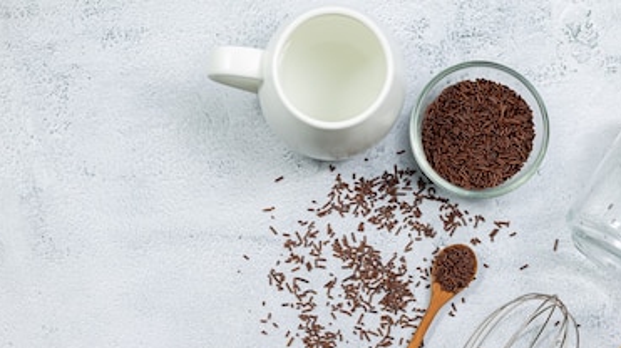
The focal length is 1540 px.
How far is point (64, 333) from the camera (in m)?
0.949
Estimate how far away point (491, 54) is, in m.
0.942
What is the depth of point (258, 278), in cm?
94.5
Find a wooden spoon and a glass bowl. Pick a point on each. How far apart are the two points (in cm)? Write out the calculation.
Wooden spoon: pixel (441, 293), depth ≈ 92.5 cm
Glass bowl: pixel (504, 81), depth ≈ 93.6 cm
Gap across the image ≈ 13.6 cm
Depth gap = 93.6 − 92.5 = 1.1 cm
Total distance = √(gap across the image² + depth gap²) = √(13.6² + 1.1²) = 13.6 cm
